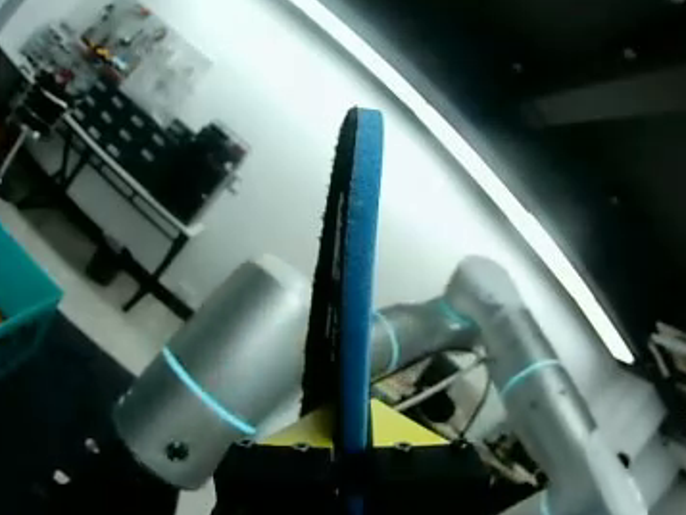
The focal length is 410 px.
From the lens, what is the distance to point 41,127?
197.5cm

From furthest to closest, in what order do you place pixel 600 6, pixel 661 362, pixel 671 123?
pixel 661 362
pixel 671 123
pixel 600 6

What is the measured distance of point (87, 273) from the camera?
8.042 feet

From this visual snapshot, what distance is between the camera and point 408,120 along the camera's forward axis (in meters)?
3.182

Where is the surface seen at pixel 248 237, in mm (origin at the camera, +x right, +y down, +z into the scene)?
(-720, -152, 3050)

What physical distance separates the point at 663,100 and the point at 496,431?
11.362ft

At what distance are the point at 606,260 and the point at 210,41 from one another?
13.161 feet

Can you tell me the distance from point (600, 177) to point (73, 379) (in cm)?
382.6

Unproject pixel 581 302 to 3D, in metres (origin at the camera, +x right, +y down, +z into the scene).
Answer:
(2.357, 0.461, 3.523)

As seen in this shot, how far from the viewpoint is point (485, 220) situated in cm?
344.1

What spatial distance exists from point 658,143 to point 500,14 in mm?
1451

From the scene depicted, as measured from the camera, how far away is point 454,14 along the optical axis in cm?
272.0

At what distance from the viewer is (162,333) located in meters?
2.697

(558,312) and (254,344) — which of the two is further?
(558,312)

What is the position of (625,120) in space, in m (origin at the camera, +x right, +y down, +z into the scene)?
(2.004, -0.972, 2.259)

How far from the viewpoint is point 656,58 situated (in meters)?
1.369

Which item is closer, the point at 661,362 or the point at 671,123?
the point at 671,123

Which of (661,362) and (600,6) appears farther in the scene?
(661,362)

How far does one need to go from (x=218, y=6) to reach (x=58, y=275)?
7.788 feet

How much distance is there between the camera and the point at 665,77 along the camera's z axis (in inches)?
52.37

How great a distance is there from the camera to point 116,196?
9.354ft

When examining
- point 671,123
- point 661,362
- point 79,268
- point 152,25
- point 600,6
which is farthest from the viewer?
point 661,362

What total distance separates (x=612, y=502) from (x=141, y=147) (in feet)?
9.429
